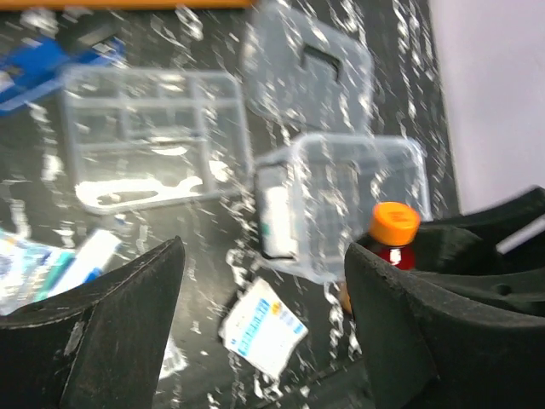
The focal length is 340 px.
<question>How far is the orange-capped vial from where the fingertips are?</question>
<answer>10.8 cm</answer>
